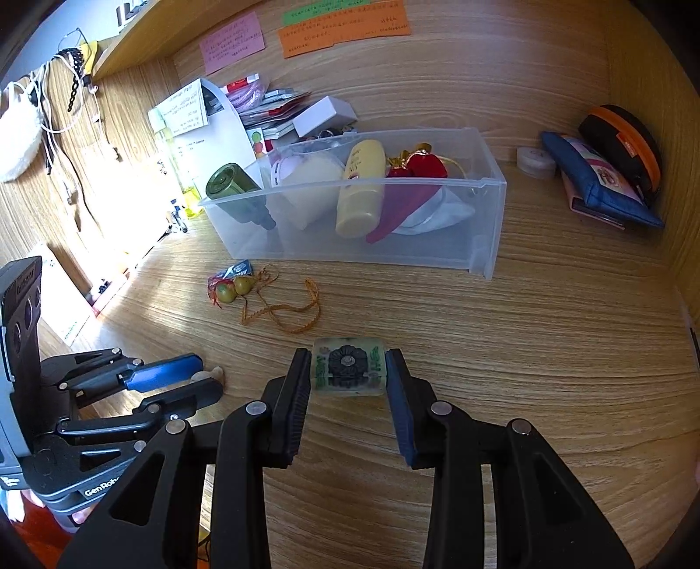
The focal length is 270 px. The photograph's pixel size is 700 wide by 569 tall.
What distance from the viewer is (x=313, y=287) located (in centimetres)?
21.4

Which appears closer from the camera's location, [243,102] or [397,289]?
[397,289]

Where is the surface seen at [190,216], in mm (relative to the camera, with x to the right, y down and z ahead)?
(-280, -133, 412)

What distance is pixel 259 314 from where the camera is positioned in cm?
20.4

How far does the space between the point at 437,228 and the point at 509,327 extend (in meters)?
0.081

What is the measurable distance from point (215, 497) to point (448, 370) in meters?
0.131

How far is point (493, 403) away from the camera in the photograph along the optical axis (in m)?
0.119

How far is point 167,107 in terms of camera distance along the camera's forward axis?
274 millimetres

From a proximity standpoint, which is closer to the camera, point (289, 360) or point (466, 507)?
point (466, 507)

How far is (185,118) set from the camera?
27.4 cm

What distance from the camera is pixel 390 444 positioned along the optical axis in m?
0.118

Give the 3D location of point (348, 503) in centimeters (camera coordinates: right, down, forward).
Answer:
(0.1, 10.1, 9.9)

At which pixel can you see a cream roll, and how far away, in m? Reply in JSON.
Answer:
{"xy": [310, 193], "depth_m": 0.180}

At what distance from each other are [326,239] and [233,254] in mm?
116

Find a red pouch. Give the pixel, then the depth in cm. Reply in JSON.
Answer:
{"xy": [419, 169], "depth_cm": 19.2}

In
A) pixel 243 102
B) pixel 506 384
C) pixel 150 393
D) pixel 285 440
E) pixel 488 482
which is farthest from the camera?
pixel 243 102

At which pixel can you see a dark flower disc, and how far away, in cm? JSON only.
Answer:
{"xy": [348, 367], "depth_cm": 11.5}

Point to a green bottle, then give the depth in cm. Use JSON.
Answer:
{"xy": [236, 188], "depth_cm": 21.6}

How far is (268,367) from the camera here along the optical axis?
0.167m

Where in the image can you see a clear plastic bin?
[489, 193]

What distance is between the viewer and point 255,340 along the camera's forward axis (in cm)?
18.6

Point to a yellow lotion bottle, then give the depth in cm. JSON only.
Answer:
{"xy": [360, 188], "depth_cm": 16.6}

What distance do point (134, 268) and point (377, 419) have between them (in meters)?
0.424
